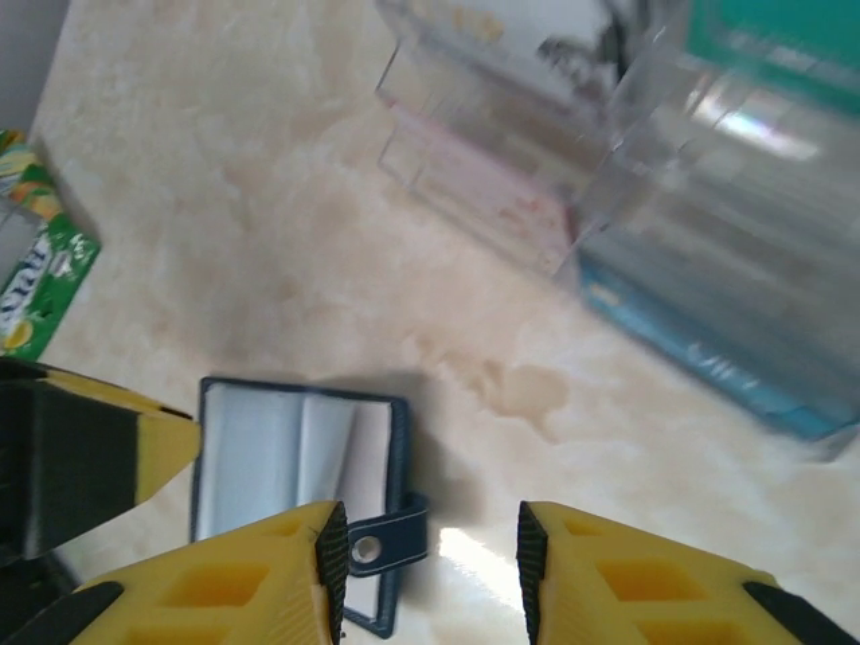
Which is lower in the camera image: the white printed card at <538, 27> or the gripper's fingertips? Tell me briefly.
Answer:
The gripper's fingertips are lower in the camera image.
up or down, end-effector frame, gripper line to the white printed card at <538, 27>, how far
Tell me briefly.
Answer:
That's 3.3 in up, gripper frame.
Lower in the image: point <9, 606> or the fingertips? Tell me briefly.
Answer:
In the image, point <9, 606> appears lower than the fingertips.
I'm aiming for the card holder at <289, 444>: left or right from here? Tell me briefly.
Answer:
Left.
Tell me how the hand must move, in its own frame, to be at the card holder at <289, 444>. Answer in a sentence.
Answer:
The gripper should go 2.9 in left, 4.0 in down and 6.0 in forward.
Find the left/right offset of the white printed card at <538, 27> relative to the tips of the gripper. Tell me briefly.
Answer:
Looks like 1.1 in right.
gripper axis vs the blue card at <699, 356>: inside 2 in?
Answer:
No.
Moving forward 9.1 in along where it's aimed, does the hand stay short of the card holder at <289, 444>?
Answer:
No.
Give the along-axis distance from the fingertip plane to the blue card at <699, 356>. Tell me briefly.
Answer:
The blue card at <699, 356> is 3.3 in ahead.
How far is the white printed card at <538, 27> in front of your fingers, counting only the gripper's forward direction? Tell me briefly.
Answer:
Looks like 3.7 in.
